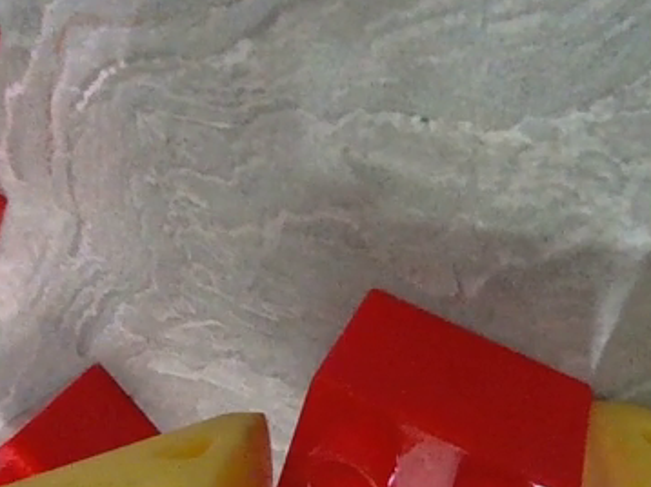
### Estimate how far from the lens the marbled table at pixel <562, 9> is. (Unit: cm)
7.0

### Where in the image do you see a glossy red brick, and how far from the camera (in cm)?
<444, 435>, 7.9 cm

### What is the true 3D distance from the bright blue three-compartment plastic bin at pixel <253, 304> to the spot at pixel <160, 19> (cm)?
No bright blue three-compartment plastic bin visible

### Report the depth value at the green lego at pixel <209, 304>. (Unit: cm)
Green lego not visible

